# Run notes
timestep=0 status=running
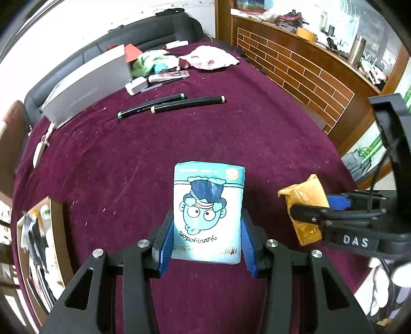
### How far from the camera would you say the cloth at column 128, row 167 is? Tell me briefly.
Depth: 23.8cm.

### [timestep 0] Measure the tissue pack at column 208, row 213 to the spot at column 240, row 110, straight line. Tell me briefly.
Straight line: 24.3cm.

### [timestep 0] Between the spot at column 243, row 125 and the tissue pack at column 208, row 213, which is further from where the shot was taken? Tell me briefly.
That's the spot at column 243, row 125.

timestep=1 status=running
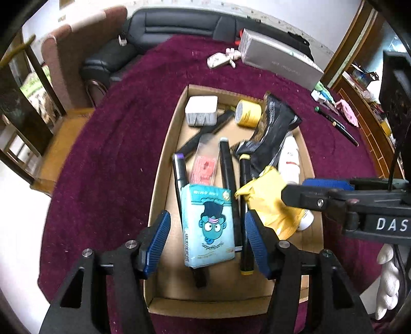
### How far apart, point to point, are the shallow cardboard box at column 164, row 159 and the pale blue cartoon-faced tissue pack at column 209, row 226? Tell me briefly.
I'd say 8.6cm.

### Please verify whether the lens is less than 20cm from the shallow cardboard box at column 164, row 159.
Yes

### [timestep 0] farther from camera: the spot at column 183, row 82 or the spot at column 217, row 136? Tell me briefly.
The spot at column 183, row 82, I'd say.

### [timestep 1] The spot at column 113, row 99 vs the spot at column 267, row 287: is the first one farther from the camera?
Yes

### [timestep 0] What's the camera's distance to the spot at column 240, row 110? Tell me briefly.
Around 28.4cm.

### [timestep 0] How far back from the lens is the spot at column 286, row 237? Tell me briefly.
Approximately 18.1cm.

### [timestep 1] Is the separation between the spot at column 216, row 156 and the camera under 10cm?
No

